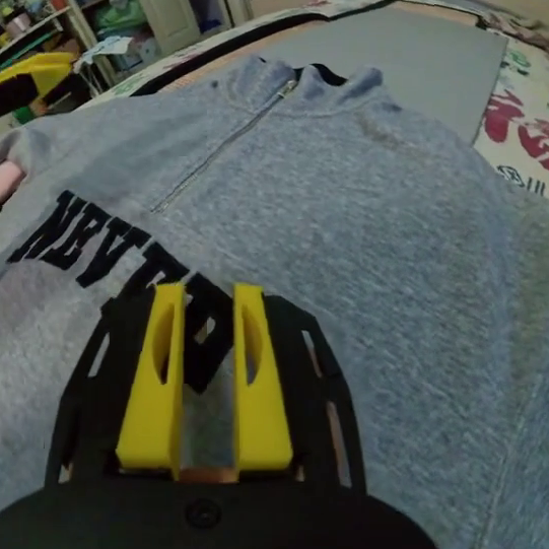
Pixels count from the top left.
Operator: What's the 3D distance point (347,162) to point (305,203)? A rough figure will do.
Robot: Taking depth into account, point (347,162) and point (305,203) are 0.08m apart.
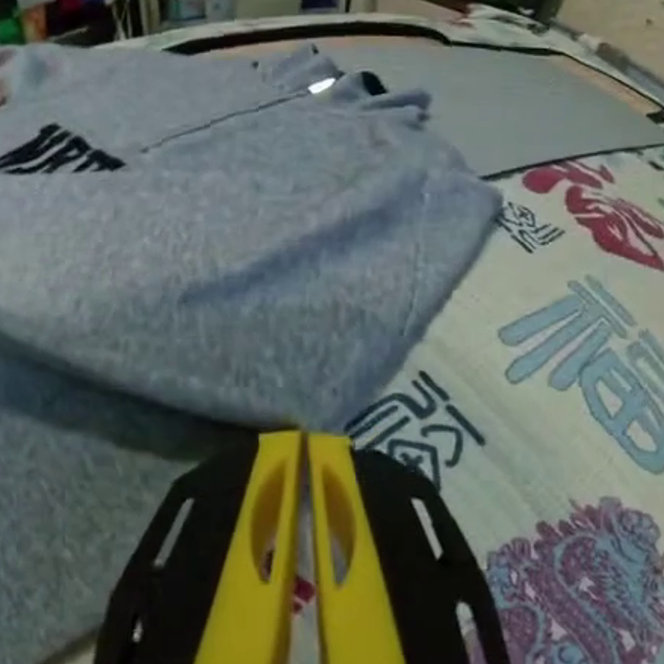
Operator: What's the 3D distance point (581,164) to point (407,155)? A rough figure will do.
Robot: Taking depth into account, point (581,164) and point (407,155) are 0.41m apart.
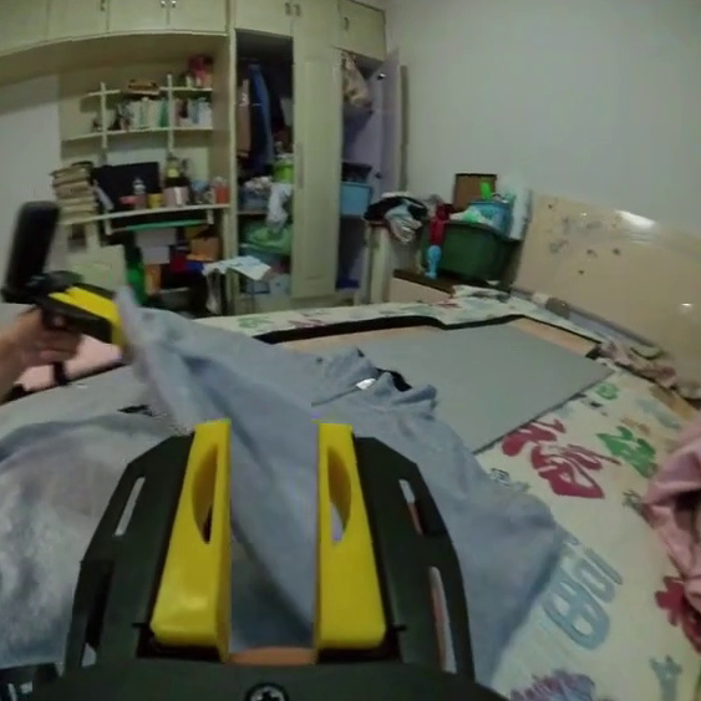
Operator: What's the 3D distance point (303,223) to point (74,689)? A rough figure will do.
Robot: Taking depth into account, point (303,223) and point (74,689) are 4.08m apart.
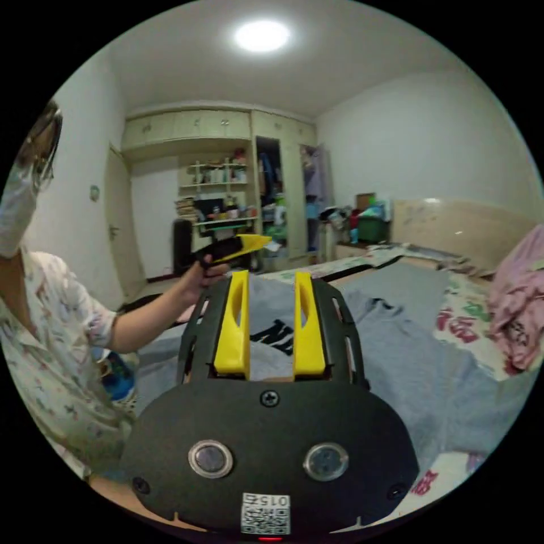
Operator: What's the 3D distance point (144,253) to point (239,199)? A rough figure will do.
Robot: Taking depth into account, point (144,253) and point (239,199) are 2.89m apart.
